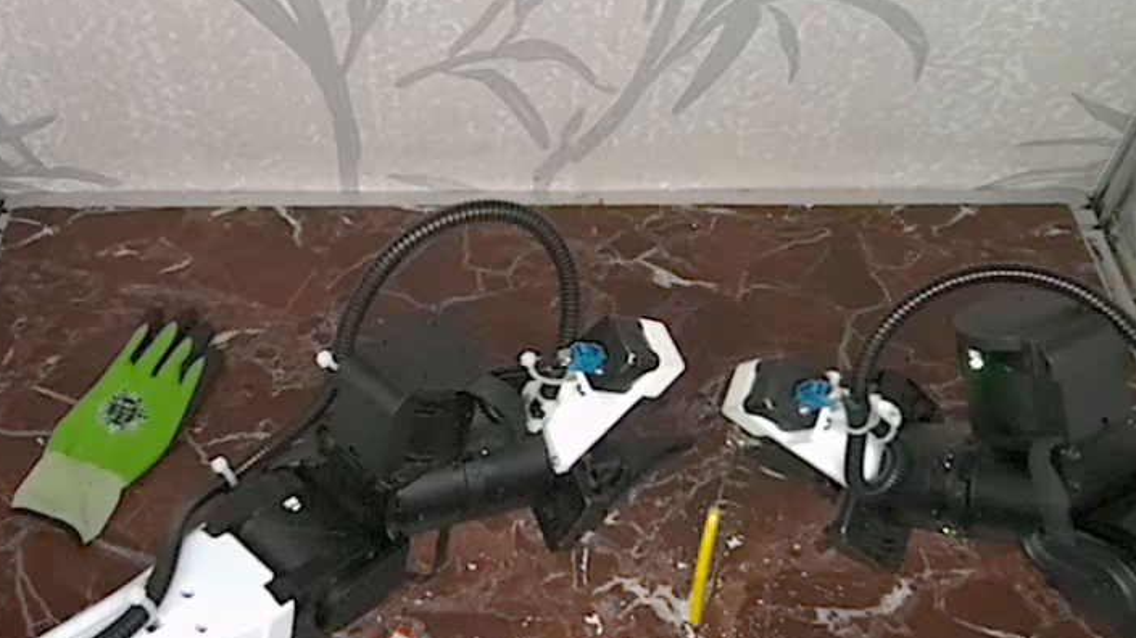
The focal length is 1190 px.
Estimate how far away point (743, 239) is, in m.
1.214
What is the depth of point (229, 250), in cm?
120.2
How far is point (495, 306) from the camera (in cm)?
115.8
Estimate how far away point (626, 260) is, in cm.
119.5
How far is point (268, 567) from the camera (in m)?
0.547
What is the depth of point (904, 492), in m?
0.620
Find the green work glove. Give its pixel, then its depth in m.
(124, 424), 1.048 m
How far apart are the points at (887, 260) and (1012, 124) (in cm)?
19.6
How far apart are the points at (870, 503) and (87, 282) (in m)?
0.820
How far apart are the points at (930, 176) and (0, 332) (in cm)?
96.4
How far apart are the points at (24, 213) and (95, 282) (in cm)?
13.6
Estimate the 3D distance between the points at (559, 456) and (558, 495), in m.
0.035
